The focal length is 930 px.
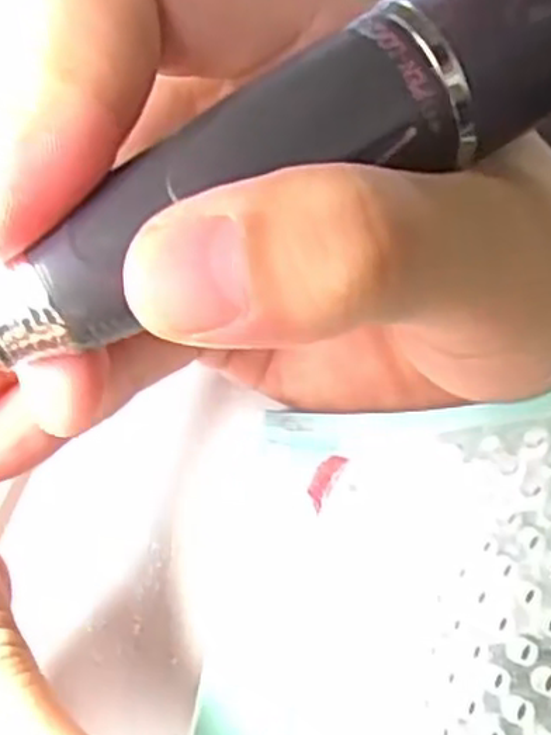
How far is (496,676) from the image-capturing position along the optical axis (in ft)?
0.486

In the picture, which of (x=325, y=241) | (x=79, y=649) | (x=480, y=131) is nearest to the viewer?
(x=325, y=241)

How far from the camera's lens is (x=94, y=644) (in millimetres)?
185

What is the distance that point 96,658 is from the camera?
18.4 centimetres

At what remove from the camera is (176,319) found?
12.0 centimetres

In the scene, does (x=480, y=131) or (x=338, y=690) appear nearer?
(x=480, y=131)

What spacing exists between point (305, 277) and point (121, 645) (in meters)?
0.104

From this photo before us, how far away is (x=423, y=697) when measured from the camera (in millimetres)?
156

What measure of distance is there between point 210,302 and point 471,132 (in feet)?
0.155

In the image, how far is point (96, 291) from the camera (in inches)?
4.88

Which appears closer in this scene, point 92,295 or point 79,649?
point 92,295

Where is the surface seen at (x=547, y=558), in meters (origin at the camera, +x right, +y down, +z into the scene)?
(0.043, 0.030, 0.151)

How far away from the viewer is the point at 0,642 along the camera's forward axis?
13.2 centimetres

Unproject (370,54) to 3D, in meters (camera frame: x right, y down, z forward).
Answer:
(0.013, -0.044, 0.132)

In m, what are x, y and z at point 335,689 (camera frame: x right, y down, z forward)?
(0.011, 0.058, 0.167)

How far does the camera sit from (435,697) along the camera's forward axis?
6.10 inches

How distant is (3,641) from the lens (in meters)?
0.132

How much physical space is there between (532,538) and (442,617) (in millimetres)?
21

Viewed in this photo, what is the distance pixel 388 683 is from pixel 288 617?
2.4 cm

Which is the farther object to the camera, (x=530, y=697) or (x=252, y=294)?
(x=530, y=697)

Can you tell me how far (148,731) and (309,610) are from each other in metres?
0.041

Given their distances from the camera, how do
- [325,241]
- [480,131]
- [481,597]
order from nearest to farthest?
[325,241] → [480,131] → [481,597]

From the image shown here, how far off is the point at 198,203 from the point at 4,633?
6.9 centimetres
